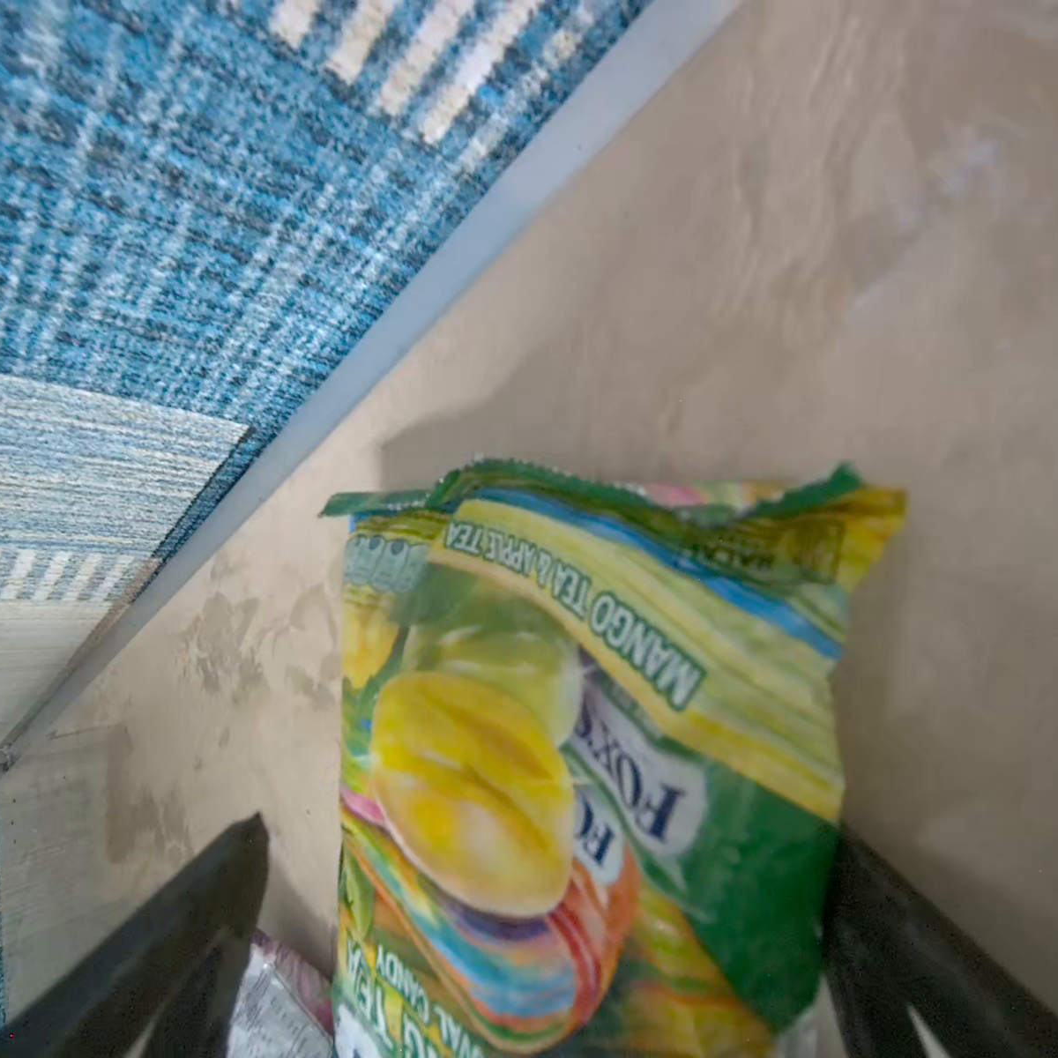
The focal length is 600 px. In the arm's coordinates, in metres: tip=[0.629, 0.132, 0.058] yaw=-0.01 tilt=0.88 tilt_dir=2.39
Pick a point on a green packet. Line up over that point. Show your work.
Green packet: pixel (594, 641)
Spot straight below the gripper: (528, 862)
Error right in the picture ≈ 0.013 m
Error up in the picture ≈ 0.033 m
Picture right, in the arm's axes = (cos(yaw), sin(yaw)) = (cos(-0.01), sin(-0.01)) = (1.000, -0.010)
Picture up, in the arm's axes = (-sin(yaw), cos(yaw)) = (0.010, 1.000)
Move = error right × picture right + error up × picture up = 0.013 × (1.000, -0.010) + 0.033 × (0.010, 1.000) = (0.013, 0.033) m
Target = tip + move = (0.629, 0.132) + (0.013, 0.033) = (0.642, 0.165) m
Length of the move = √(0.013² + 0.033²) = 0.035 m
Lined up before the move (within 0.02 m)? 0.035 ≥ 0.02, so no
